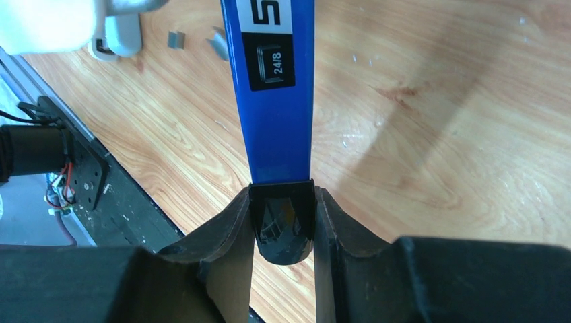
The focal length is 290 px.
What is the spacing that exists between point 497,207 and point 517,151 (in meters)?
0.030

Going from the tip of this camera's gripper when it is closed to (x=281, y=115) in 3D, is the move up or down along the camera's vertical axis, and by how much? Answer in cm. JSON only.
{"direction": "up", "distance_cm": 3.4}

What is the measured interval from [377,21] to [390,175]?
0.094 metres

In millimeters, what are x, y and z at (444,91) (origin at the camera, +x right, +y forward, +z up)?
(88, 156, 37)

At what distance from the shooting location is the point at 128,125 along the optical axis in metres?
0.321

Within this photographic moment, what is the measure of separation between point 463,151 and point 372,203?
0.193ft

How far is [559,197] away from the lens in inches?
5.30

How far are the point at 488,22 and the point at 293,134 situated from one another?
12.1 cm

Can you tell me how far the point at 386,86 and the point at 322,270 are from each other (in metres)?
0.120

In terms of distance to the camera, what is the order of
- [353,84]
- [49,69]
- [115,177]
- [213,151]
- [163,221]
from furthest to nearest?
1. [49,69]
2. [115,177]
3. [163,221]
4. [213,151]
5. [353,84]

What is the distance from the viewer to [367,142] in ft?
0.593

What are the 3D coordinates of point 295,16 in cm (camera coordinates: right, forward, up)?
(0.4, 8.6, 4.3)

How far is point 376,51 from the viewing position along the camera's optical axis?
0.571 feet

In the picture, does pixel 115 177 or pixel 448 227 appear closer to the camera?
pixel 448 227

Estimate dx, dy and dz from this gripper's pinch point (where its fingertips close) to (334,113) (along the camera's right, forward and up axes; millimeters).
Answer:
(41, 42, 49)

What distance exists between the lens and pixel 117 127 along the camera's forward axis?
33.3 cm

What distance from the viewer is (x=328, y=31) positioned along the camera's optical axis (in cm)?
18.9

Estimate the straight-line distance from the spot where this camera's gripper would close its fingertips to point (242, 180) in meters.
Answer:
0.093

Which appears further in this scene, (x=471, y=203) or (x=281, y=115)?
(x=471, y=203)

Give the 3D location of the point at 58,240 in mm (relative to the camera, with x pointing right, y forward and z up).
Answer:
(-333, 425, -120)

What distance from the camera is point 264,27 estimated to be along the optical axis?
0.086 metres

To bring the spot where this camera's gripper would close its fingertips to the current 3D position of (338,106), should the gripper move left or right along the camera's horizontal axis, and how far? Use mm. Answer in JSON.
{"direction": "right", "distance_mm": 42}

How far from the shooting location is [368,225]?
185mm

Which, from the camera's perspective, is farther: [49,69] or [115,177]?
[49,69]

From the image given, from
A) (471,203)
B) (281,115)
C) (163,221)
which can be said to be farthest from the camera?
(163,221)

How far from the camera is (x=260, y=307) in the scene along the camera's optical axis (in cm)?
23.8

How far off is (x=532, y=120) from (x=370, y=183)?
3.38 inches
